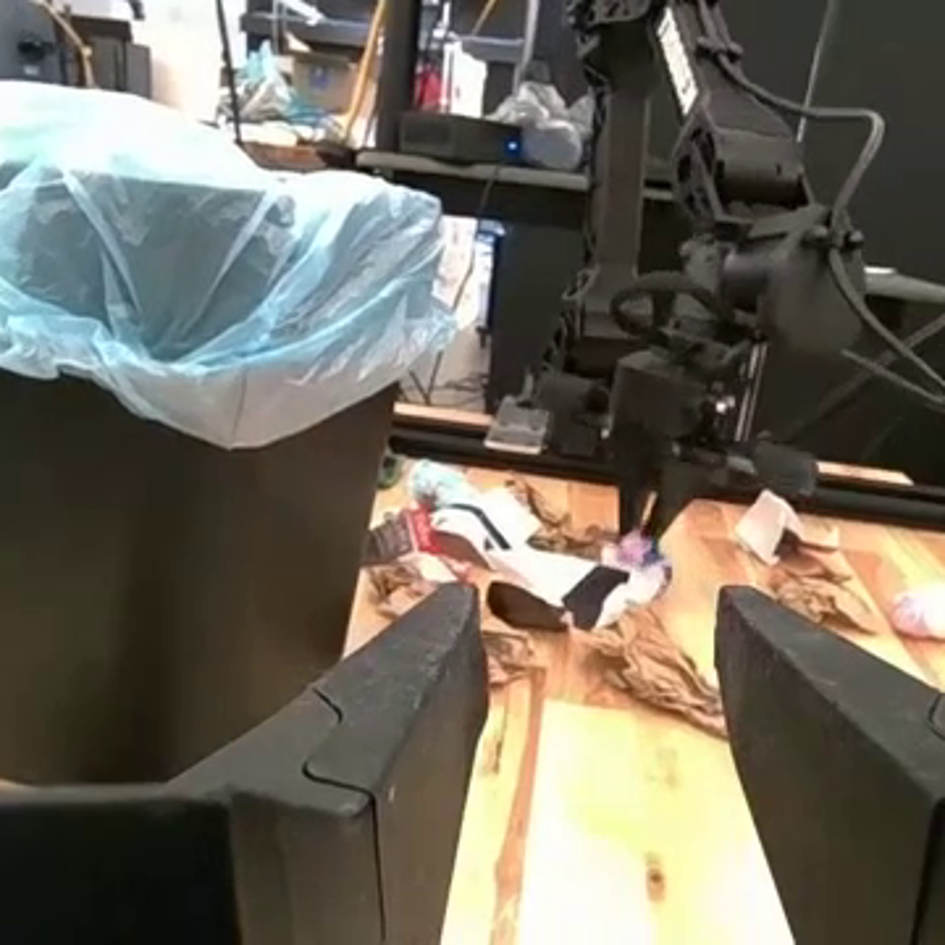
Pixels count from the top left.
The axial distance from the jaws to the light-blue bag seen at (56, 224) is 13.9 centimeters.
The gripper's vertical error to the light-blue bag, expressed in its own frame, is 4.4 centimeters up.
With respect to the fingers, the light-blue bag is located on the left.
